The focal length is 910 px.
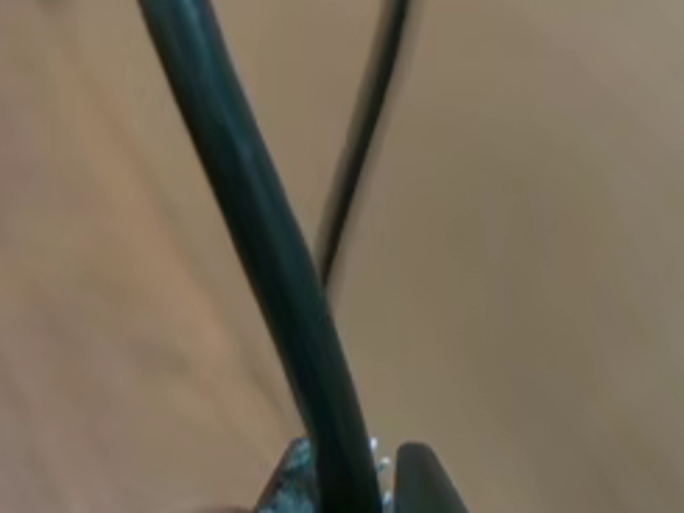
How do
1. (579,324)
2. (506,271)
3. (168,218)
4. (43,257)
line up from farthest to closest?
(168,218), (43,257), (506,271), (579,324)

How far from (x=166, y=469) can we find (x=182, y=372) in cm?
8.2

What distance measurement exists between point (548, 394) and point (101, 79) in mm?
577

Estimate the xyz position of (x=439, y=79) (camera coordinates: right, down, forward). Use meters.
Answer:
(0.056, -0.102, 0.510)

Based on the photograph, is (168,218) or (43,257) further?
(168,218)

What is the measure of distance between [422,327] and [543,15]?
204mm

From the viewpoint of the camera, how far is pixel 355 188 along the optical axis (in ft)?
1.926

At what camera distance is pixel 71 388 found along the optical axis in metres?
0.641

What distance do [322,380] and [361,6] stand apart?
1.652ft

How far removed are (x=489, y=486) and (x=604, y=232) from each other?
174 millimetres

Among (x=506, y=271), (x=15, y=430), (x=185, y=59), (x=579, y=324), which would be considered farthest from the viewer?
(x=15, y=430)

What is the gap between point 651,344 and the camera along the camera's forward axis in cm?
42.6

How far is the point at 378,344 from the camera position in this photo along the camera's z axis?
59.2 cm

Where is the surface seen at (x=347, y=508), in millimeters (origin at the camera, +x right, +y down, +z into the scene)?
(1, 21, 79)

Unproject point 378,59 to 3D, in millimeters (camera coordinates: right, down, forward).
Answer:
(23, -122, 550)

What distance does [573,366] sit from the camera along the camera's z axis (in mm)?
467

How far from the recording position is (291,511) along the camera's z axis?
0.078 meters

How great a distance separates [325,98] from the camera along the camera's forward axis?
23.56 inches

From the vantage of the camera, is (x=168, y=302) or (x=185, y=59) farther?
(x=168, y=302)

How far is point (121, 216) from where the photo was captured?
772mm

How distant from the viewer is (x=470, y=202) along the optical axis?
19.97 inches

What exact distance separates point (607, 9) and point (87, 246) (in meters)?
0.471
